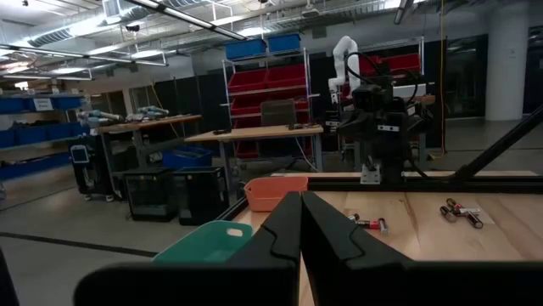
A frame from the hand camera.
is pixel column 481, row 189 further away than 1.4 meters from cam nope
How far does pixel column 243, row 239 lie from the point of view of this shot? It's 0.48 meters away.
Is it more than 11 meters from the camera to pixel column 103, row 39? nope
Can you estimate how far pixel column 491, row 56 is from pixel column 359, row 22? Around 2.26 meters, point to point.
